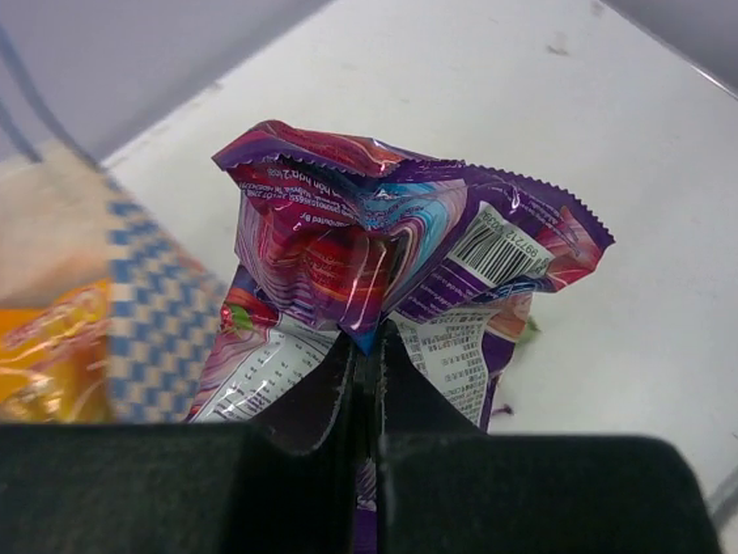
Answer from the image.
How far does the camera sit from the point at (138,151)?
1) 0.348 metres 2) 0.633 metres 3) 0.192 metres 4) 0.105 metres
2
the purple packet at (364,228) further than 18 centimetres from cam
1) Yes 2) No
2
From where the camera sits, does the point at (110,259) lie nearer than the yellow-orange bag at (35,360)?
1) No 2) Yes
2
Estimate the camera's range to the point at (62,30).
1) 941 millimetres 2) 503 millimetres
2
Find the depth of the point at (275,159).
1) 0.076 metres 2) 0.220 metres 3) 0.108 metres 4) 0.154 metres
3
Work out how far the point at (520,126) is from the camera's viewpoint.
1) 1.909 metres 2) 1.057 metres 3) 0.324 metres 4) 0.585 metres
4
